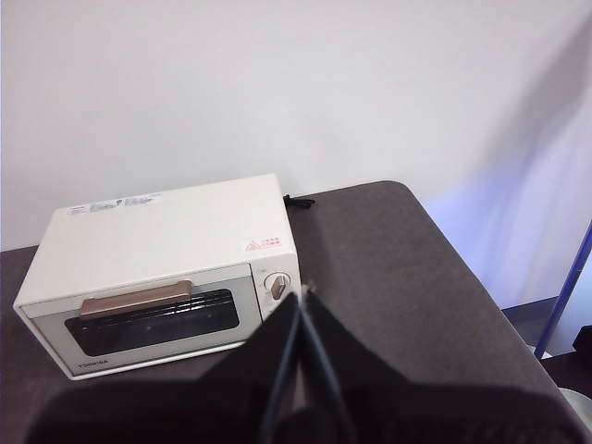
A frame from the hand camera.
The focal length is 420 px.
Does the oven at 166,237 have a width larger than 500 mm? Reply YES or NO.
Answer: NO.
